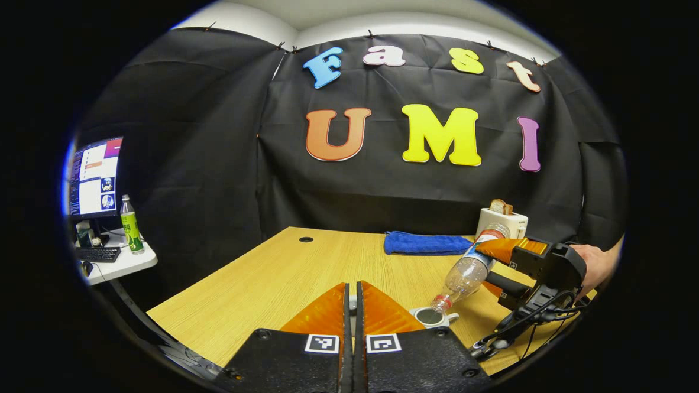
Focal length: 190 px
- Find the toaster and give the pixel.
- (507, 220)
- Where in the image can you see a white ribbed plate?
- I don't see the white ribbed plate anywhere in the frame.
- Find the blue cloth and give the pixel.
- (426, 243)
